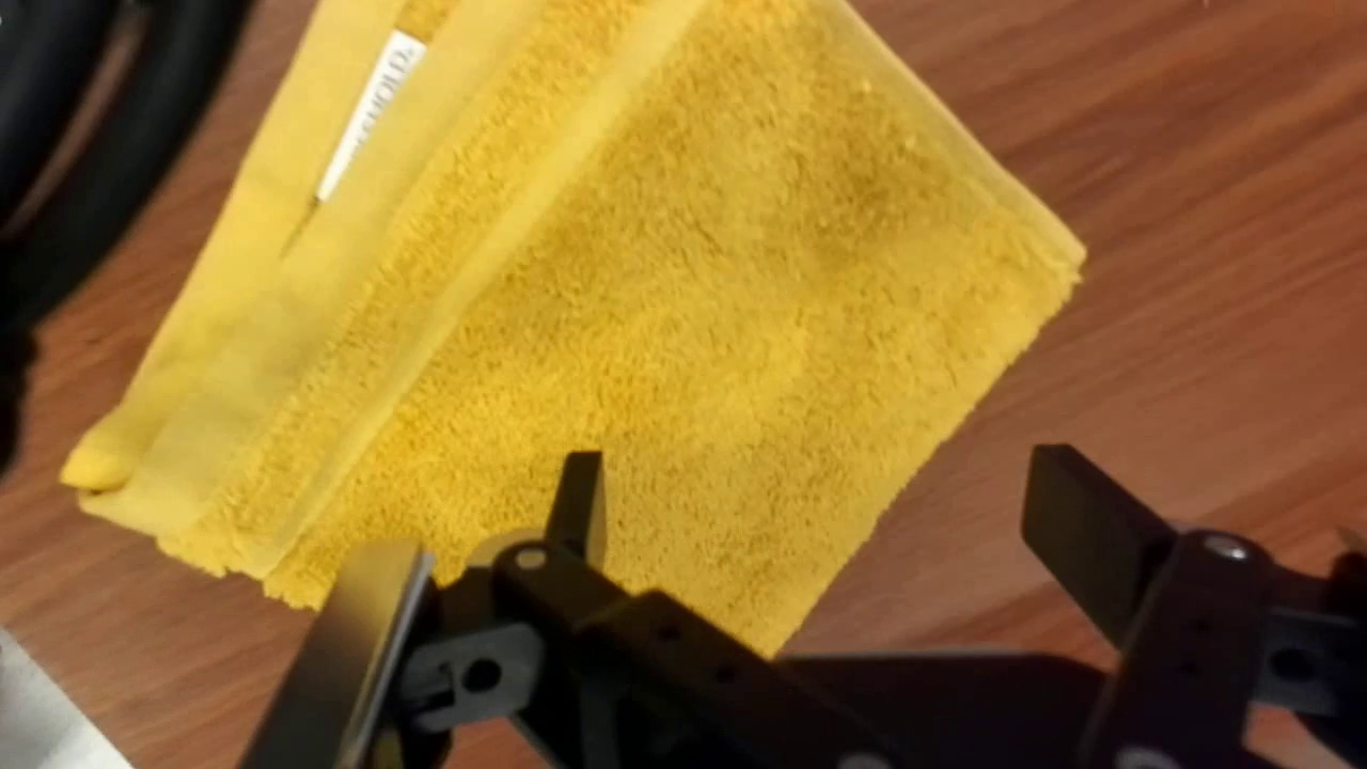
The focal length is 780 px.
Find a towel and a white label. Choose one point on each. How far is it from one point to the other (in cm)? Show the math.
Towel: at (705, 268), depth ≈ 17.9 cm
White label: at (406, 49), depth ≈ 16.4 cm
Difference in the image plane ≈ 7.7 cm
Depth difference = 17.9 − 16.4 = 1.5 cm
Straight-line distance = √(difference in the image plane² + depth difference²) = √(7.7² + 1.5²) = 7.8 cm
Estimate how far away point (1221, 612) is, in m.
0.09
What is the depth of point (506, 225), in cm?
17.3
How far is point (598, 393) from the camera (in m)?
0.19
